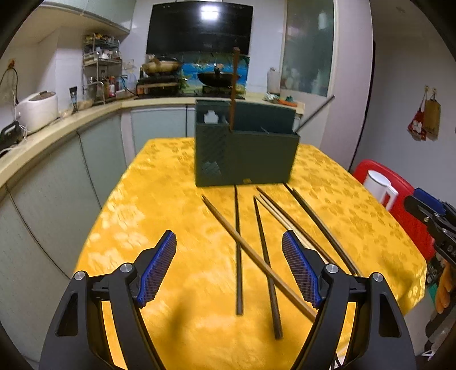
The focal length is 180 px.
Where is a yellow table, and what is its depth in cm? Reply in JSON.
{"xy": [159, 216], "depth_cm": 26.8}
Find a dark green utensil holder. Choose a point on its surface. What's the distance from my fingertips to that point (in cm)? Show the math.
Where the fingertips would meet: at (227, 234), depth ≈ 13.1 cm
Dark green utensil holder: at (245, 148), depth ≈ 31.7 cm
Ahead = object depth - fingertip depth = 31.7 - 13.1 = 18.6 cm
Right of the fingertips ≈ 3.3 cm
Down from the fingertips ≈ -10.9 cm
Straight-line distance = √(ahead² + right² + down²) = √(18.6² + 3.3² + (-10.9)²) = 21.8 cm
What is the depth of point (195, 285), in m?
0.179
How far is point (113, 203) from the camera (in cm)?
28.0
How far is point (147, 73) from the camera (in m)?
0.971
